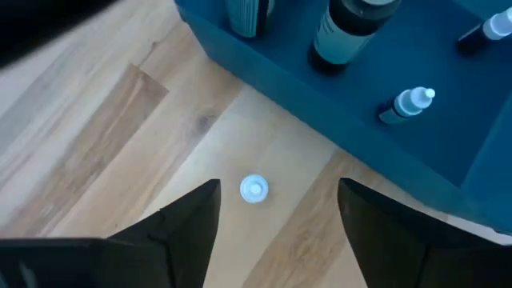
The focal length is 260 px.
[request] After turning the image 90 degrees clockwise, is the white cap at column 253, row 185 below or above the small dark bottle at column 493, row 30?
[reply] Above.
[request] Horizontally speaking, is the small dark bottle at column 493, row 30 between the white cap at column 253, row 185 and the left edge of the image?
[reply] No.
